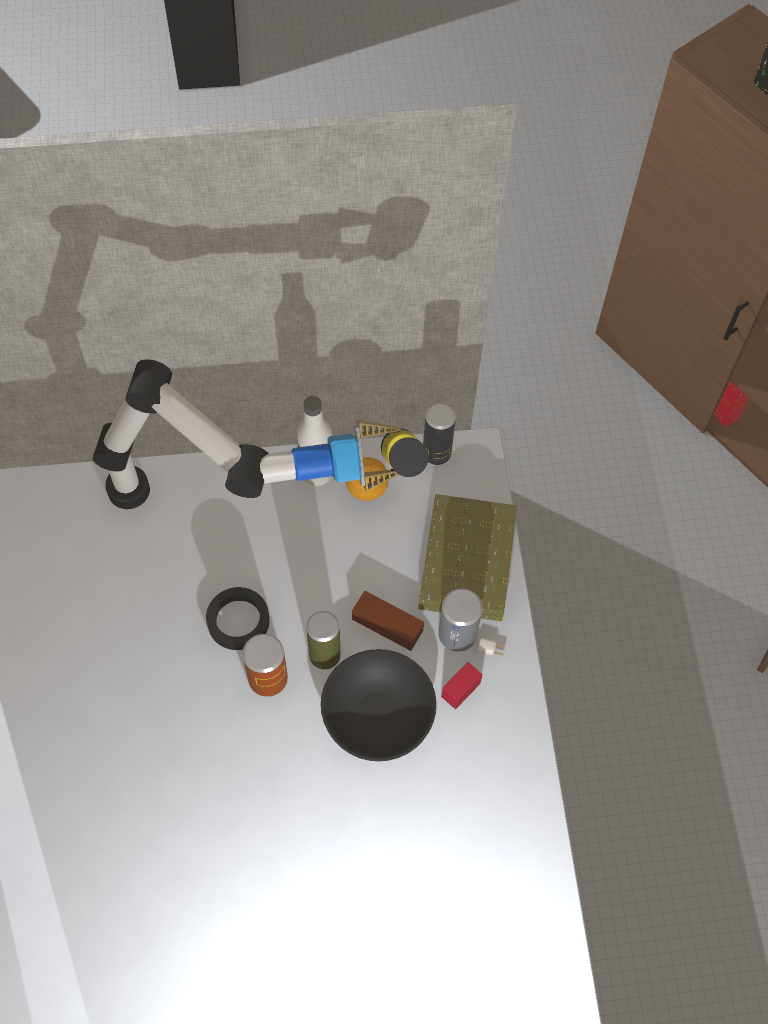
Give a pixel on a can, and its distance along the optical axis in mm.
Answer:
(460, 619), 2089 mm

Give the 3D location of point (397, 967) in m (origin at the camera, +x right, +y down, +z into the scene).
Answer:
(0.020, 0.688, 1.959)

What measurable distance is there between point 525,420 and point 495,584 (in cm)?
100.1

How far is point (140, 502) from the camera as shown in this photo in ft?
7.547

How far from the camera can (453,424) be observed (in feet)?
7.386

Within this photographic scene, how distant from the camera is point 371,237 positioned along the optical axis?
2257 millimetres

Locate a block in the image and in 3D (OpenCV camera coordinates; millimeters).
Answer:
(387,620), at (6, 182, 2175)

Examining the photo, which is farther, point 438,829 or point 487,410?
point 487,410

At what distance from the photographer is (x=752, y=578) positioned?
2951 millimetres

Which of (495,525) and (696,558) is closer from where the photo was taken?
(495,525)

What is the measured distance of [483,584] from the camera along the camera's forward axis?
2.207 metres

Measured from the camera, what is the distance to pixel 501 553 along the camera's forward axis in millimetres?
2234

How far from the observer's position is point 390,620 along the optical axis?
2175 millimetres

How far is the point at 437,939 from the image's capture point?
1979 millimetres

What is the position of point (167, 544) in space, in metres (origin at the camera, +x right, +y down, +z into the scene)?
(-0.380, 0.057, 2.278)

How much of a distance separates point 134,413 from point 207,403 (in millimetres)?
654

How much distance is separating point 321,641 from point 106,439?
1.612ft

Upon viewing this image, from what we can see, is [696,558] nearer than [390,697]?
No

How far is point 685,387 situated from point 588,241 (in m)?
0.553
